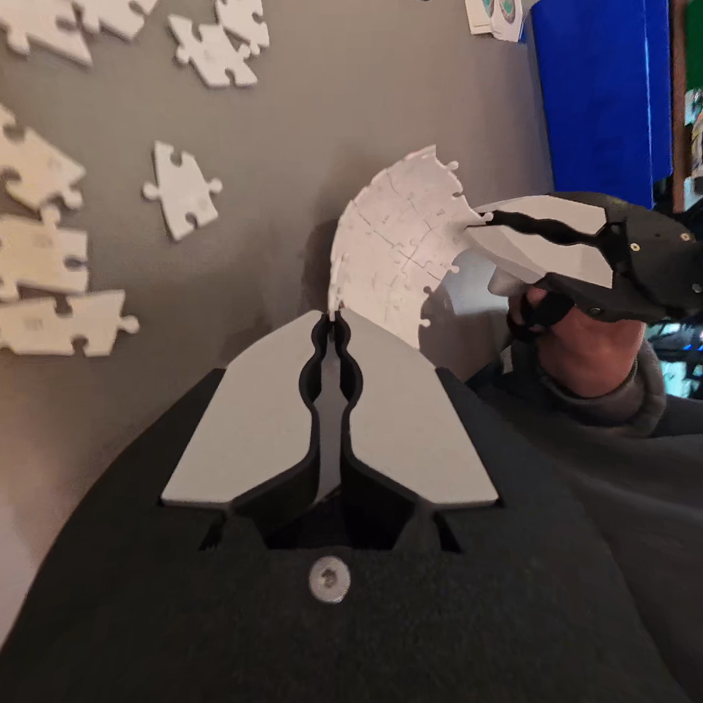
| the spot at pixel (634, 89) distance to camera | 391mm |
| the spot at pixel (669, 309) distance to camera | 222mm |
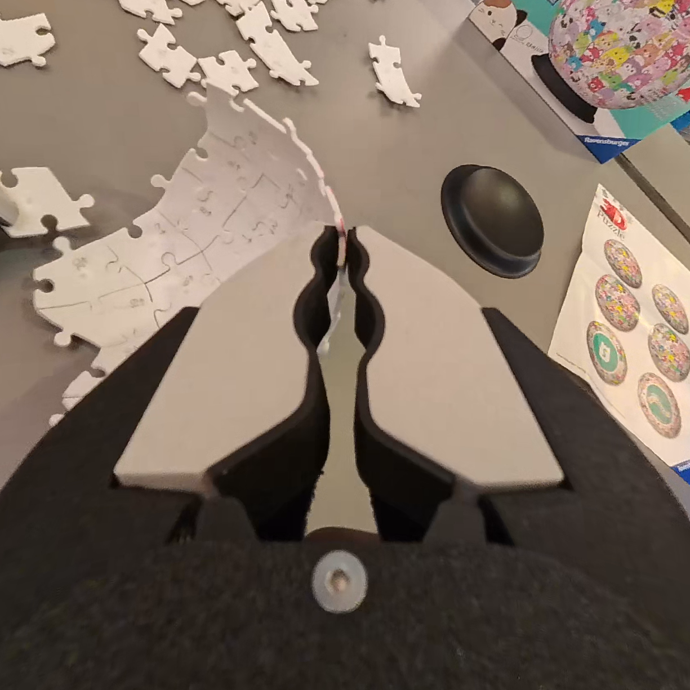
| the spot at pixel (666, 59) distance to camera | 326mm |
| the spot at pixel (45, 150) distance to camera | 191mm |
